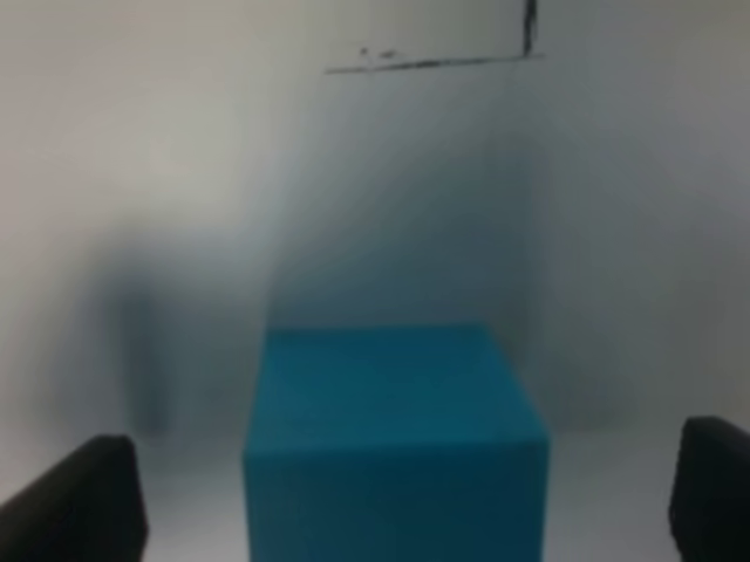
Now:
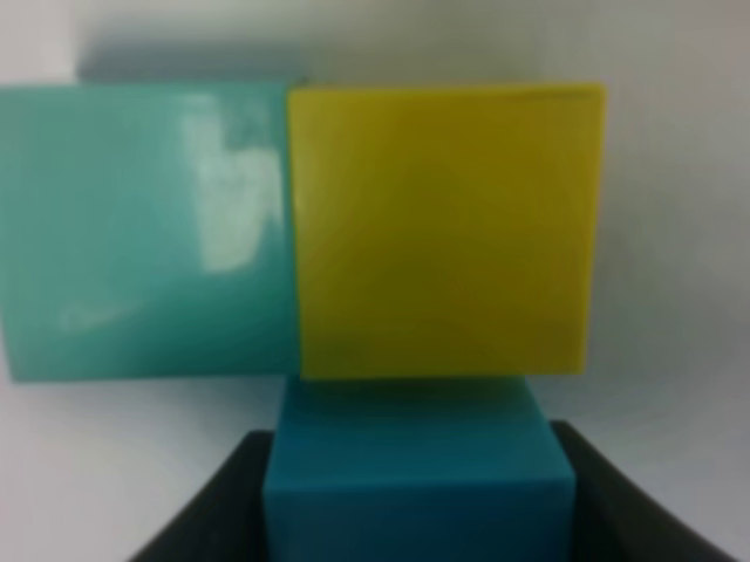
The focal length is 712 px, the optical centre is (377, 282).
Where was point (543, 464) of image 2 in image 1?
moved
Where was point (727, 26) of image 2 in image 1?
out of view
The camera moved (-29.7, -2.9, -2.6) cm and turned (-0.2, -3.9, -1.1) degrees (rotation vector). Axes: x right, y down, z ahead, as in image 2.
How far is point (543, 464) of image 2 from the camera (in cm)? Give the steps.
Same point in image 1: it moved, so can't triangulate
Depth: about 11.0 cm
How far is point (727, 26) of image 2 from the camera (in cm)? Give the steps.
Same point in image 1: out of view, so can't triangulate
Depth: about 13.1 cm
